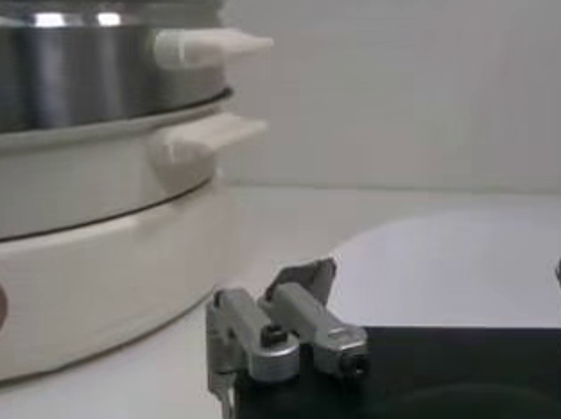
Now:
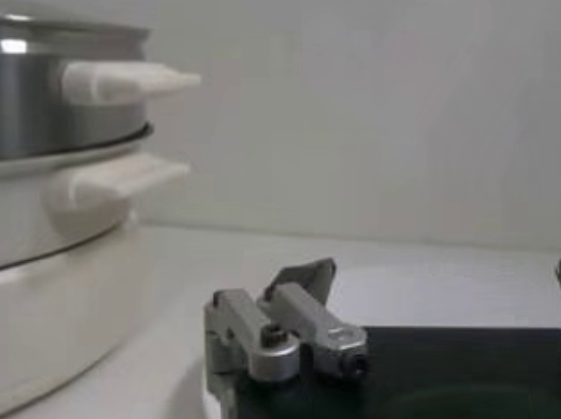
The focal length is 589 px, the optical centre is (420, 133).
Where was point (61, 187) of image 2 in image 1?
[161, 144]
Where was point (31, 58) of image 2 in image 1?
[125, 29]
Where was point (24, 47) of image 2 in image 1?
[118, 19]
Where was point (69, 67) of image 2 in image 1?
[158, 35]
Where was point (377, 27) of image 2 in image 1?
out of view
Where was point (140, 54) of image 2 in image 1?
[218, 21]
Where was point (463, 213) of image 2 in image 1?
[531, 158]
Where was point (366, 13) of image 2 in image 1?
out of view
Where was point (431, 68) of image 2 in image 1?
[492, 16]
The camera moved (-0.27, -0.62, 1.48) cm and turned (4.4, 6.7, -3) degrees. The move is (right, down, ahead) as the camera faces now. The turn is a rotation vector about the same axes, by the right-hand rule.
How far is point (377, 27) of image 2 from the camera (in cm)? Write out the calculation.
Same point in image 1: out of view, so can't triangulate
Depth ≈ 65.2 cm
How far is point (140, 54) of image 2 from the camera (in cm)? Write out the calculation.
Same point in image 1: (218, 21)
Lens distortion: small
Corrected for the turn = (218, 21) rotated by (-4.4, -6.7, 3) degrees = (146, 51)
Disparity in x = 146 − 140 = 6 px, too small to triangulate
Depth ≈ 39.9 cm
